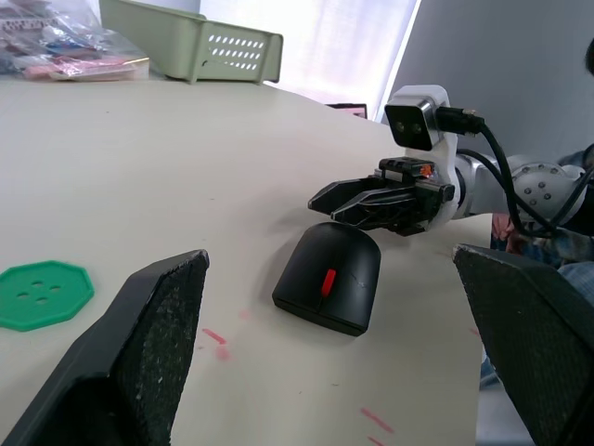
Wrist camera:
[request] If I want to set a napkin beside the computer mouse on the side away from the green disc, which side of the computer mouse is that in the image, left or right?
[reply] right
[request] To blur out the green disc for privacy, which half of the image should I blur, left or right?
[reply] left
